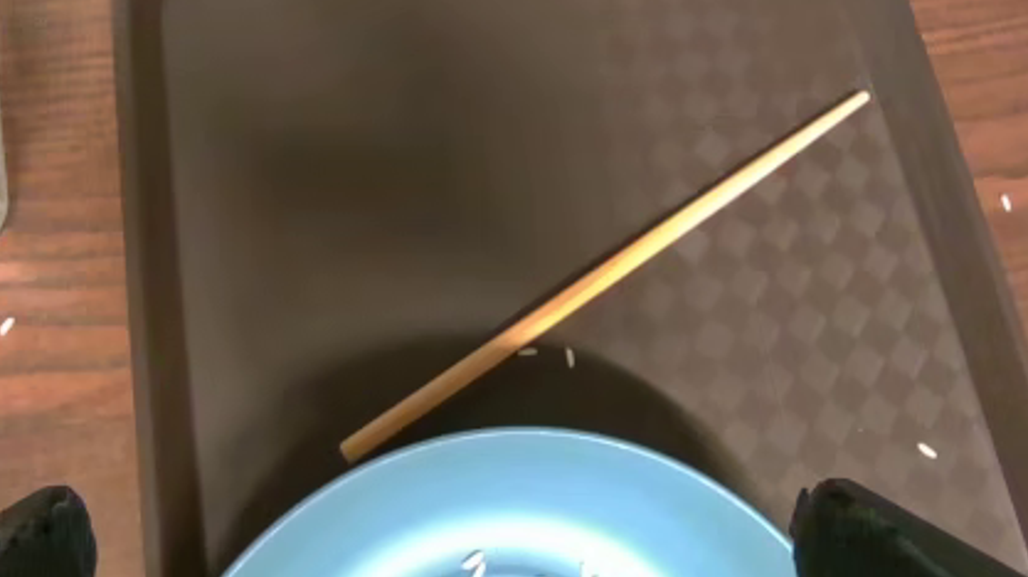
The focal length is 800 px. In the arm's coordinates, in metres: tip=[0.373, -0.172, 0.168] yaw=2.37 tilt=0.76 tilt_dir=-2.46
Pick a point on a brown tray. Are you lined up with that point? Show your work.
Brown tray: pixel (935, 292)
Where the gripper would land if lowered straight down: (386, 505)
Offset right in the picture ≈ 0.202 m
Offset up in the picture ≈ 0.076 m
Picture right, in the arm's axes = (cos(yaw), sin(yaw)) = (cos(2.37), sin(2.37)) = (-0.717, 0.697)
Picture up, in the arm's axes = (-sin(yaw), cos(yaw)) = (-0.697, -0.717)
Move = offset right × picture right + offset up × picture up = 0.202 × (-0.717, 0.697) + 0.076 × (-0.697, -0.717) = (-0.198, 0.086) m
New position = tip + move = (0.373, -0.172) + (-0.198, 0.086) = (0.175, -0.086) m
Distance to move = √((-0.198)² + 0.086²) = 0.216 m
Lined up (within 0.02 m)? 0.216 ≥ 0.02, so no
